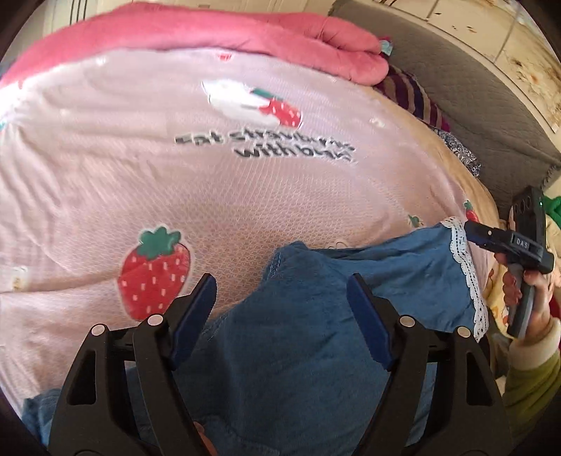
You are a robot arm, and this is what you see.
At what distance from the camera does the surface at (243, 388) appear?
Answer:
~9.1 cm
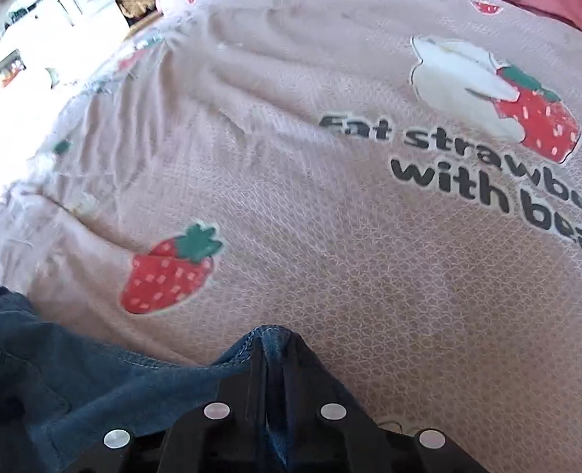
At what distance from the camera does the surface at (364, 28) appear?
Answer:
~28.2 cm
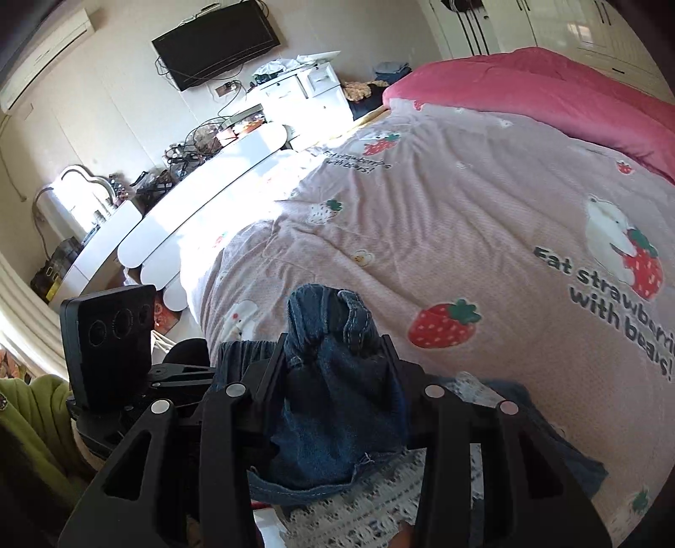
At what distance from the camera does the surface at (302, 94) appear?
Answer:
~131.3 cm
